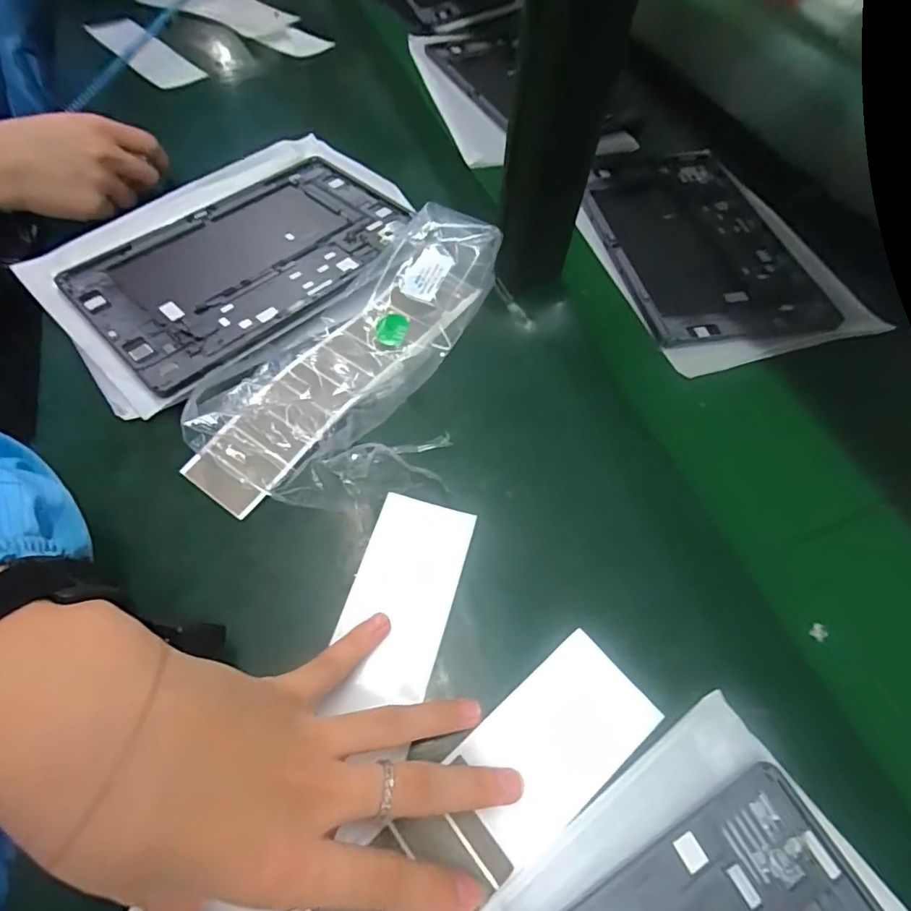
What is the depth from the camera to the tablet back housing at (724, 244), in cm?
45.8
